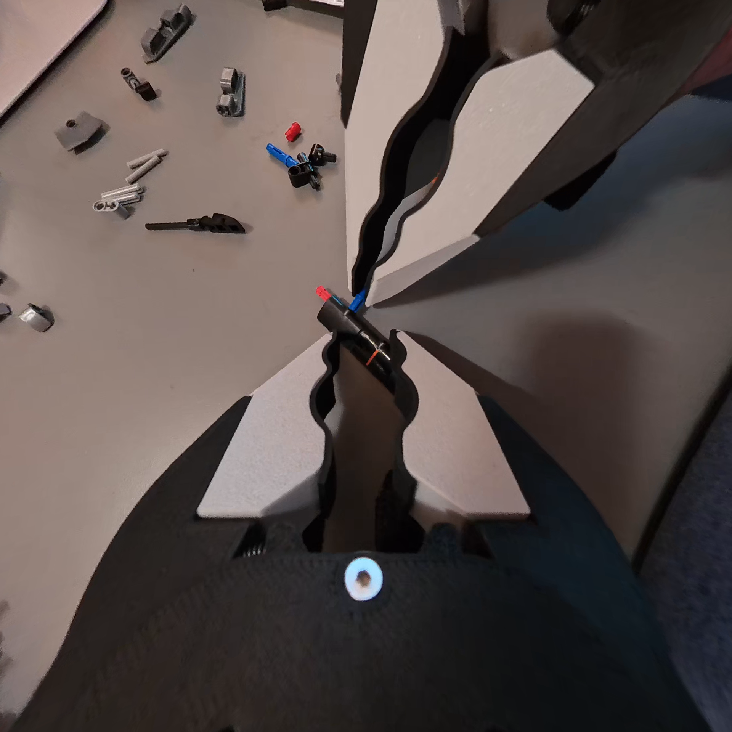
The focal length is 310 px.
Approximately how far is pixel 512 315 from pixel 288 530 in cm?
14.1

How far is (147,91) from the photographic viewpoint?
0.640 feet

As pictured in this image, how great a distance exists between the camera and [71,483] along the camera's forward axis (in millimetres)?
150

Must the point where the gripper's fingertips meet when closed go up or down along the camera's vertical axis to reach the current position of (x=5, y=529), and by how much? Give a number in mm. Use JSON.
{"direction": "down", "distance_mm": 94}

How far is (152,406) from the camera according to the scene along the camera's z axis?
155 mm

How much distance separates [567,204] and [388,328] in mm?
86

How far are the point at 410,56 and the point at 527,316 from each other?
113mm

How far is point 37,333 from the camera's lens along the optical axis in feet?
0.555

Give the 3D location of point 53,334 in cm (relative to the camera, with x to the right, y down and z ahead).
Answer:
(-17.1, -1.7, 16.9)

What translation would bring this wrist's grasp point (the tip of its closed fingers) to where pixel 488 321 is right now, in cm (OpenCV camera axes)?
(6.1, -0.7, 0.2)

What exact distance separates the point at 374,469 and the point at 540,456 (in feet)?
0.268

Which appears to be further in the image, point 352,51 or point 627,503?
point 627,503

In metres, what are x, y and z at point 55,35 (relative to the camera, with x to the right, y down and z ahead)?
(-0.218, -0.232, 0.216)

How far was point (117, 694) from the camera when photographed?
0.038 m

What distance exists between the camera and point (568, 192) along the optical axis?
0.106 m

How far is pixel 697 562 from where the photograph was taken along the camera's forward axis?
4.28 inches

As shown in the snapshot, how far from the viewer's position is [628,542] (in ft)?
0.420

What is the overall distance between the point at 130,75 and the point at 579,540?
32.4 cm

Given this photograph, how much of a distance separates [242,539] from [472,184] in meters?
0.109

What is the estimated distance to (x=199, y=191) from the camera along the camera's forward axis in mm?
183

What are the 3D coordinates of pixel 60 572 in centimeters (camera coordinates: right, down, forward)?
(-14.0, 9.4, 14.1)

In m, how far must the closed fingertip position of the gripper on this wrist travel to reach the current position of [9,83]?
0.304

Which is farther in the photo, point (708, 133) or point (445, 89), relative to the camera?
point (708, 133)

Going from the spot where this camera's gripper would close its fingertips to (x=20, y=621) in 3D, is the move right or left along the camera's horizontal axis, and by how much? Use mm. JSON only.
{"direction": "left", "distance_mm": 155}

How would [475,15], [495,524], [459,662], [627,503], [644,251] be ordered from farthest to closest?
[644,251]
[627,503]
[475,15]
[495,524]
[459,662]

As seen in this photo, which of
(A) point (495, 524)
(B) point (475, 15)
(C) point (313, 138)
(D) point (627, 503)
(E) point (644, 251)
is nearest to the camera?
(A) point (495, 524)

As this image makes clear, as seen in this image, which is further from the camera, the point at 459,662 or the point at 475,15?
the point at 475,15
